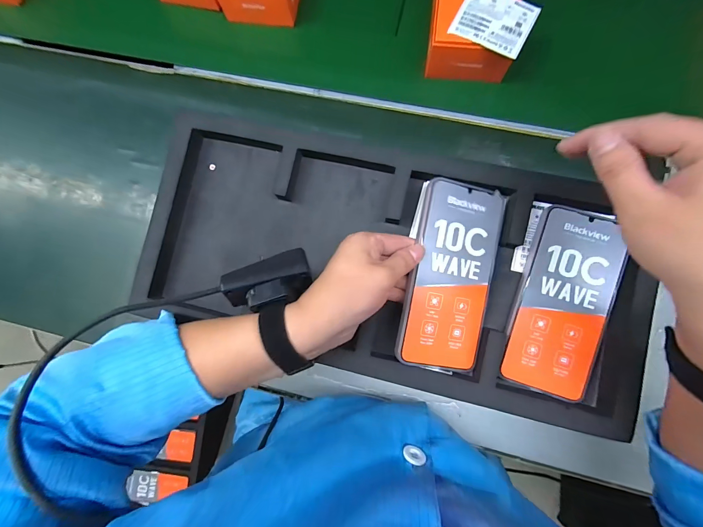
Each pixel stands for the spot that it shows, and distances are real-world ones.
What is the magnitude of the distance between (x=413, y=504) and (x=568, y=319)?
0.213m

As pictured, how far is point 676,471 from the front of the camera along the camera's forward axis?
22.7cm

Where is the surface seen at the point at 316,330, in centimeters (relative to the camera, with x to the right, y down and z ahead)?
(-2.5, 4.8, 22.8)

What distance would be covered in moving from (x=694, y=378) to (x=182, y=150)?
1.504 feet

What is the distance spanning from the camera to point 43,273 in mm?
469

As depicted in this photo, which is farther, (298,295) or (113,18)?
(113,18)

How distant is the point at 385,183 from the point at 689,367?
0.267m

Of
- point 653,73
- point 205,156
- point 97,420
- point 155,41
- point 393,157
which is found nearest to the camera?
point 97,420

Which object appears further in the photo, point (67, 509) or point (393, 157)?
point (393, 157)

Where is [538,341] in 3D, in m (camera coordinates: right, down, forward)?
(0.176, 0.073, 0.297)

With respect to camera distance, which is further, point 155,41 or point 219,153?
point 155,41

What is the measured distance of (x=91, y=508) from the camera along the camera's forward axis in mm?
190

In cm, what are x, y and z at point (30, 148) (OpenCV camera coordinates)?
(-44.7, -16.1, 44.1)

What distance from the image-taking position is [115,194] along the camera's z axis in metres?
0.443

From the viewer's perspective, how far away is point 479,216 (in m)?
0.299

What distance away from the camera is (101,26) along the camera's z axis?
523mm

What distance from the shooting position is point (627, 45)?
49.0cm

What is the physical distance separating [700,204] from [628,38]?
514 mm

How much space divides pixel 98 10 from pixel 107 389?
628 mm

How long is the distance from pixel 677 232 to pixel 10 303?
740mm

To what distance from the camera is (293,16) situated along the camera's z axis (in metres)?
0.446

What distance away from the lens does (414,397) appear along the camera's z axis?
384mm

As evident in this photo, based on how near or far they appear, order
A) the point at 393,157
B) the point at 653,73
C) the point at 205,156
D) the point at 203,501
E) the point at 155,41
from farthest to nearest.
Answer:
1. the point at 155,41
2. the point at 653,73
3. the point at 205,156
4. the point at 393,157
5. the point at 203,501
